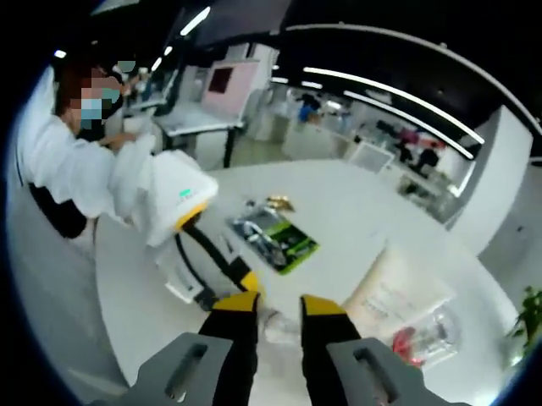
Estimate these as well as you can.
How far is the spot at pixel (427, 263) from where the picture was taken, in cm? No need to be exact. Leave out the unit. Answer: 40
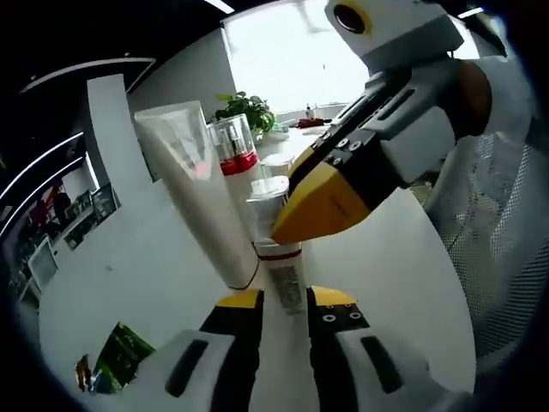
How far is the spot at pixel (183, 65) from where the picture was taken, in cm? No need to be exact. Leave out the unit. Answer: 198
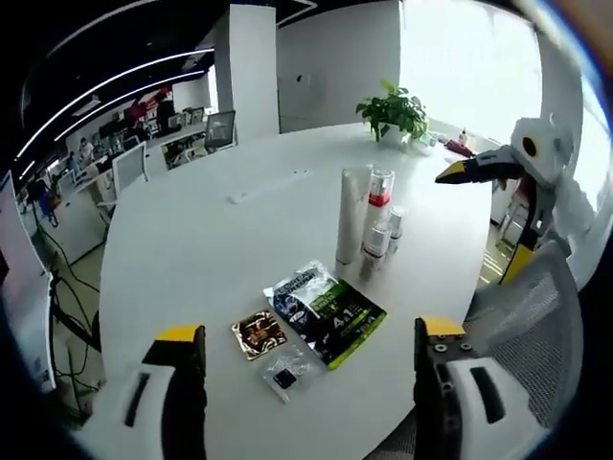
How far is the spot at pixel (164, 249) from where the picture was taken, in cm? No need to be exact. Leave out the unit. Answer: 38
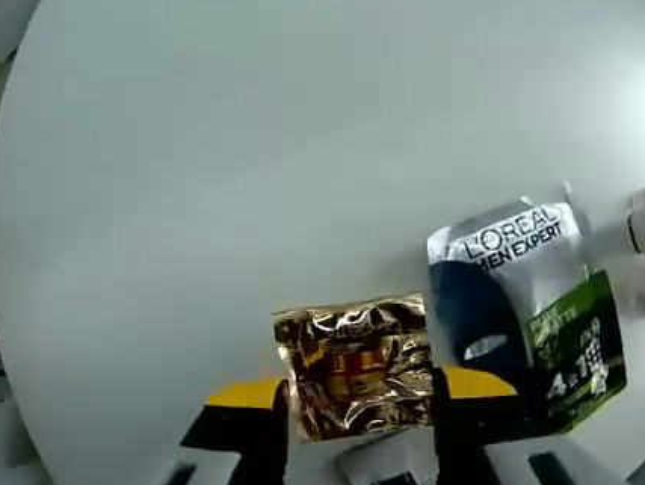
How far is the spot at pixel (488, 231) from where the picture was taken, in cm? No need to be exact. Leave out the unit. Answer: 15
